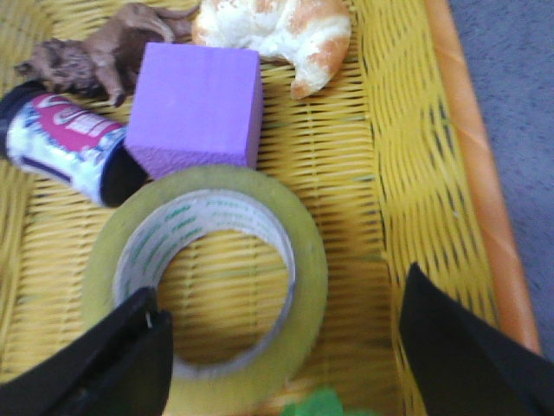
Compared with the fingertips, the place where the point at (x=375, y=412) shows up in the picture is lower.
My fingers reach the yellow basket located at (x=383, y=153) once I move 61mm right, 6mm up and 149mm forward.
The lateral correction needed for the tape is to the left.
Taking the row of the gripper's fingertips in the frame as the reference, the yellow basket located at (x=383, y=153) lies above it.
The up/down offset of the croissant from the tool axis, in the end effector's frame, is 74mm up.
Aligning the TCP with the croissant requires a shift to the right.
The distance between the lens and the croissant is 258mm.
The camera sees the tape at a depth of 219mm.
